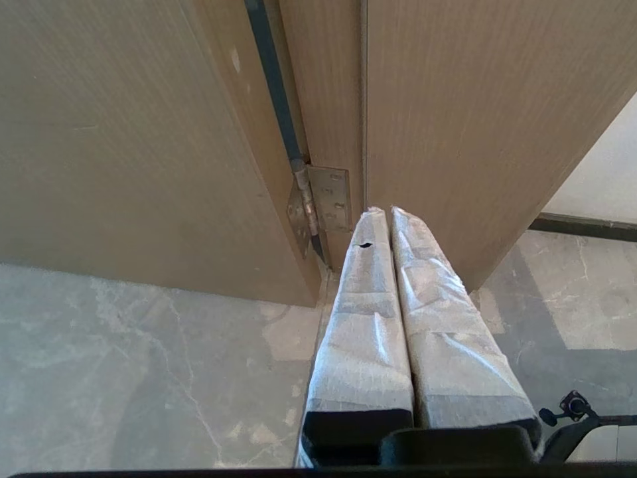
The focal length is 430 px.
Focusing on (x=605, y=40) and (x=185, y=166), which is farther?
(x=185, y=166)

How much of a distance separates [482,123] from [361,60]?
0.350 feet

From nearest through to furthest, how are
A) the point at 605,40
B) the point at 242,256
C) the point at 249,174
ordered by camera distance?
the point at 605,40, the point at 249,174, the point at 242,256

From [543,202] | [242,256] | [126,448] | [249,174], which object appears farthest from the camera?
[126,448]

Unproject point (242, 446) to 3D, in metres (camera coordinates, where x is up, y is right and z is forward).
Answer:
(-0.312, -0.113, 0.654)

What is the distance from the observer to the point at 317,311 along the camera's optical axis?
29.11 inches

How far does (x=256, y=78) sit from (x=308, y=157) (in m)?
0.15

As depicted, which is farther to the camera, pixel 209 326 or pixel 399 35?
pixel 209 326

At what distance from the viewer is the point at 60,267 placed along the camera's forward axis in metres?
0.77

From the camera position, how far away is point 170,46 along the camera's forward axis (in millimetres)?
252

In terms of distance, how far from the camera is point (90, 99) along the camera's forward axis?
31.5 cm

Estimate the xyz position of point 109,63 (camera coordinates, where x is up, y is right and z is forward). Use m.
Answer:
(0.108, -0.128, 0.277)

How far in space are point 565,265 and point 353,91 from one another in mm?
587

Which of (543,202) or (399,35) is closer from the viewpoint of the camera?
(399,35)

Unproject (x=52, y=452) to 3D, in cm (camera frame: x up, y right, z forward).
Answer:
(-32.8, -40.7, 68.7)

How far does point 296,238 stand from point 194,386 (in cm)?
34.3

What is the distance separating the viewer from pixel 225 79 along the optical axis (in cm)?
27.0

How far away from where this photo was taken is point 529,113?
31.2 centimetres

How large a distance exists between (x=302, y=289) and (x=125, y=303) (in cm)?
33.1

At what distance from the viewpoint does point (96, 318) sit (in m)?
0.76

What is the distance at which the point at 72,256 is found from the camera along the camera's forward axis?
0.70m

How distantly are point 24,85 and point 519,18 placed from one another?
0.33 m

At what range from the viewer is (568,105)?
0.30m
